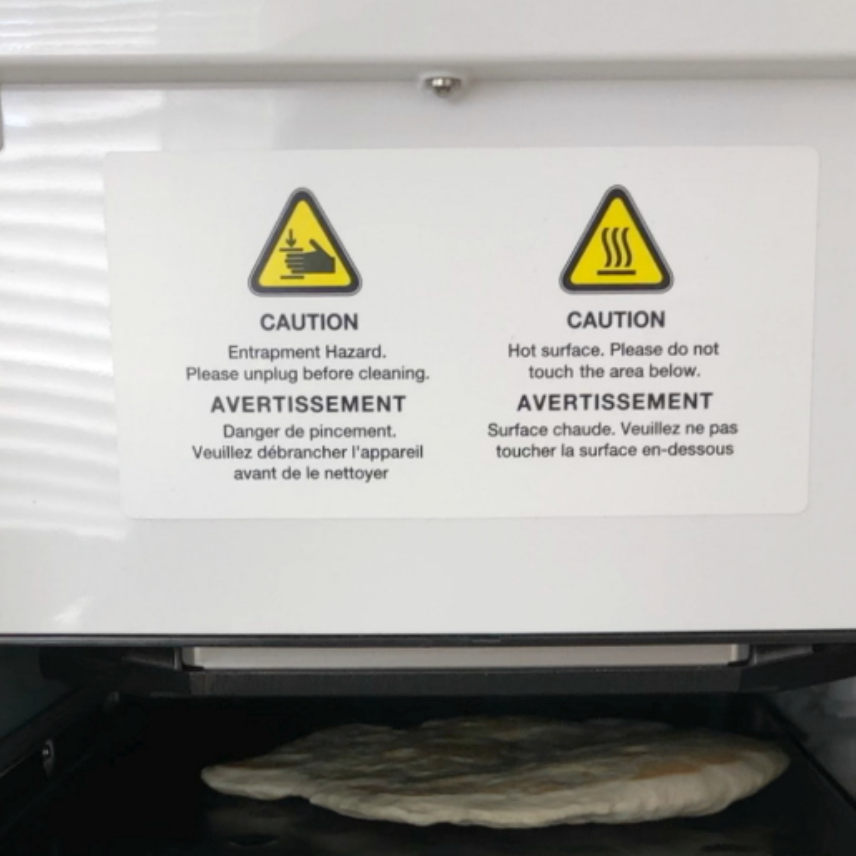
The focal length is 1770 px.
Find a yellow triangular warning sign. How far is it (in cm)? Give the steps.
Pixel: (305, 255)
Edges: (280, 215), (329, 296)
Apparent size = sqrt((329 - 280)^2 + (296 - 215)^2) = 95 px
Real size: about 2.0 cm
Distance = focal length * real size / apparent size = 1770 * 2.0 / 95 = 37.3 cm
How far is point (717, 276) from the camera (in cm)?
38.2
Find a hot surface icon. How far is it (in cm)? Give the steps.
Pixel: (617, 251)
Edges: (609, 291), (625, 190)
Apparent size = sqrt((625 - 609)^2 + (291 - 190)^2) = 102 px
Real size: about 2.2 cm
Distance = focal length * real size / apparent size = 1770 * 2.2 / 102 = 38.2 cm
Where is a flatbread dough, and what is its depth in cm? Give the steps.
Pixel: (511, 772)
Edges: (201, 777), (785, 767)
Apparent size = sqrt((785 - 201)^2 + (777 - 767)^2) = 584 px
Real size: about 16.8 cm
Distance = focal length * real size / apparent size = 1770 * 16.8 / 584 = 50.9 cm
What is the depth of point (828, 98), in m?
0.377
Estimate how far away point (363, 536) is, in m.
0.388
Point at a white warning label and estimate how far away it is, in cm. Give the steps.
Pixel: (461, 333)
Edges: (117, 338), (810, 328)
Apparent size = sqrt((810 - 117)^2 + (338 - 328)^2) = 693 px
Real size: about 15.0 cm
Distance = focal length * real size / apparent size = 1770 * 15.0 / 693 = 38.3 cm
